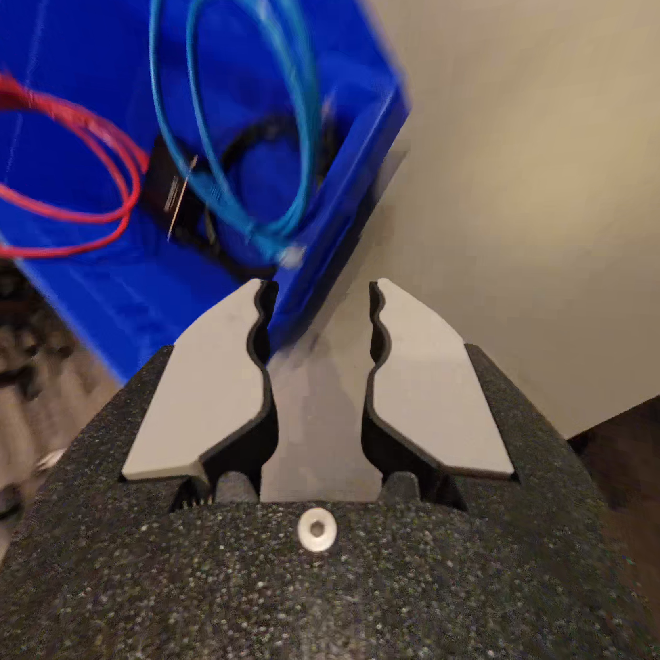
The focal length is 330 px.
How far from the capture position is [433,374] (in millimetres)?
84

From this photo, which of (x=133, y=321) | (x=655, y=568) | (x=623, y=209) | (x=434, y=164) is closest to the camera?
(x=623, y=209)

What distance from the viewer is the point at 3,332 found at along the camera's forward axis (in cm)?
217.1

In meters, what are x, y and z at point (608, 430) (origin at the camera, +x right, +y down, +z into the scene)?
(0.701, 0.247, 0.867)

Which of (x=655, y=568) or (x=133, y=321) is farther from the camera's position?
(x=655, y=568)

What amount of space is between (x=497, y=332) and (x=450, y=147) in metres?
0.115

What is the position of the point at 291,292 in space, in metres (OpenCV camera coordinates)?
(-0.023, -0.024, 0.191)

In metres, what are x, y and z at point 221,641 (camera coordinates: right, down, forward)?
(-0.013, 0.037, 0.042)

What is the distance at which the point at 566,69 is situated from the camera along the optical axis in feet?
0.543

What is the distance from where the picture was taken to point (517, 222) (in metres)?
0.184

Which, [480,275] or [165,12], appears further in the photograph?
[165,12]

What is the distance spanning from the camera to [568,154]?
17.1cm

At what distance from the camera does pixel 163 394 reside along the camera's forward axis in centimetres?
7.7

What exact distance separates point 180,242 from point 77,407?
2.230 meters

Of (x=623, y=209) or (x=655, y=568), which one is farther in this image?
(x=655, y=568)

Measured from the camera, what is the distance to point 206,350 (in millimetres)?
89

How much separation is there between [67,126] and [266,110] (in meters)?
0.178

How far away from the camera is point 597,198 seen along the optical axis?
16.8 centimetres

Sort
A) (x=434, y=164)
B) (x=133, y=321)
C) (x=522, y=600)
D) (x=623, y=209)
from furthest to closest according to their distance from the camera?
(x=133, y=321), (x=434, y=164), (x=623, y=209), (x=522, y=600)

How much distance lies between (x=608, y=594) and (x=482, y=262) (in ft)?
0.563

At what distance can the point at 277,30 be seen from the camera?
0.121 metres

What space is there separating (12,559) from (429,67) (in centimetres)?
26.7

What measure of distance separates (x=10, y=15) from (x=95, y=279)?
0.203 metres
